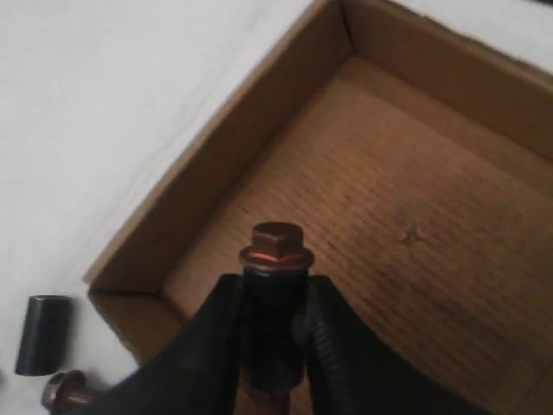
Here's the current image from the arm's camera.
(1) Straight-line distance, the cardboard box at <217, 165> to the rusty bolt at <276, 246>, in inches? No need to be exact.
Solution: 3
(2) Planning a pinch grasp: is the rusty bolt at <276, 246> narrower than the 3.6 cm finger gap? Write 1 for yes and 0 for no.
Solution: 1
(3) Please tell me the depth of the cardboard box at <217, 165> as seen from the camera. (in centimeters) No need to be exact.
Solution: 18
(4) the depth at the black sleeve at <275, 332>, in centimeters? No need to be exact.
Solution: 10
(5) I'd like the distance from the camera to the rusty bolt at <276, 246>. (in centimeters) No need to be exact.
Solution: 10
